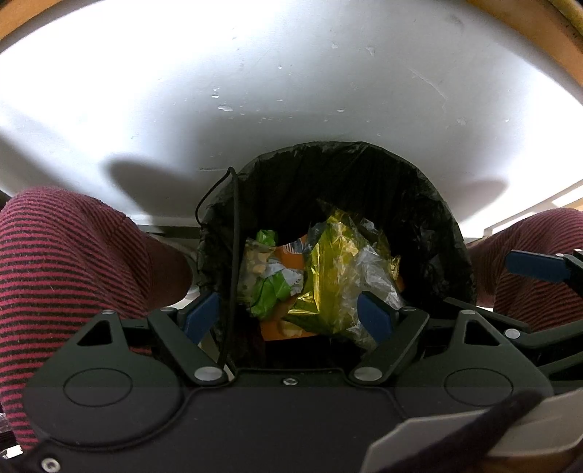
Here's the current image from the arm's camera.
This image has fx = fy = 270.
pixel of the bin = (364, 174)
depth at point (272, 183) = 285 millimeters
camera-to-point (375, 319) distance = 120 millimeters
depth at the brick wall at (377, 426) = Not in the image
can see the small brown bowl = No
